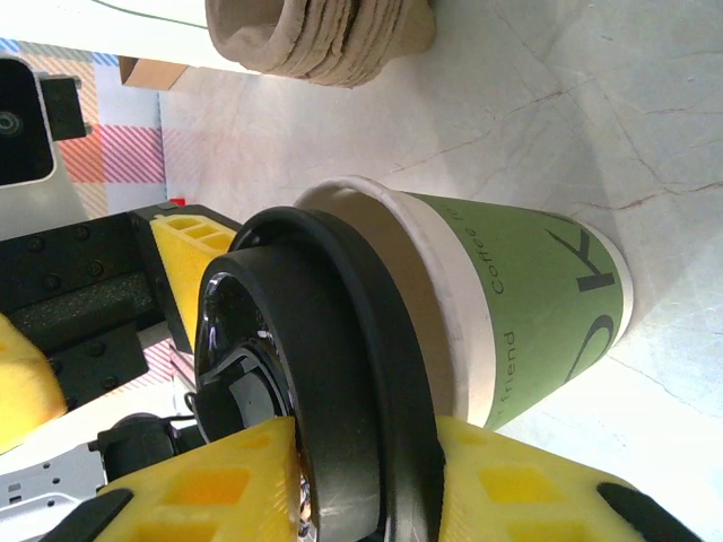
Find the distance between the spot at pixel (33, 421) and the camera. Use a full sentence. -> Looking through the camera, the spot at pixel (33, 421) is about 9.9 centimetres away.
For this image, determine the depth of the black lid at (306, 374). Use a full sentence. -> The camera is separated from the black lid at (306, 374) by 7.4 centimetres.
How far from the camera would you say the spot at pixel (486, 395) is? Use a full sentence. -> In this image, the depth of the spot at pixel (486, 395) is roughly 10.1 centimetres.
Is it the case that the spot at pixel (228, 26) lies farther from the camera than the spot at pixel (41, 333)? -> yes
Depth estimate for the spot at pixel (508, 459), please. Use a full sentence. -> From the look of it, the spot at pixel (508, 459) is 7.0 centimetres from the camera.
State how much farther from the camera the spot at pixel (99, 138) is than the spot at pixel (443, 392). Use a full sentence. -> The front-to-back separation from the spot at pixel (443, 392) back to the spot at pixel (99, 138) is 58.0 centimetres.
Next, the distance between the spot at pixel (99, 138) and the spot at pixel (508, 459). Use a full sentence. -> The estimated distance from the spot at pixel (508, 459) to the spot at pixel (99, 138) is 77.1 centimetres.
